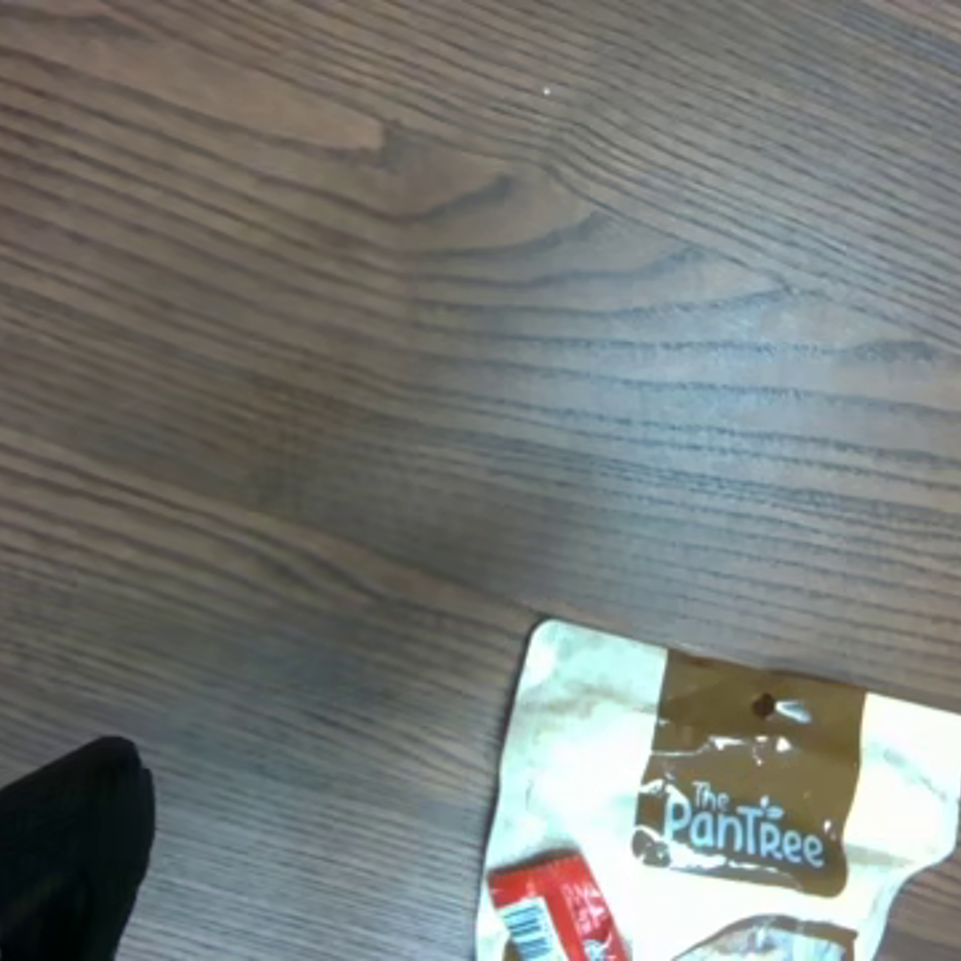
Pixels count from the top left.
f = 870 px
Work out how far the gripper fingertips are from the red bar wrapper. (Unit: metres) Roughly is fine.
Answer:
0.21 m
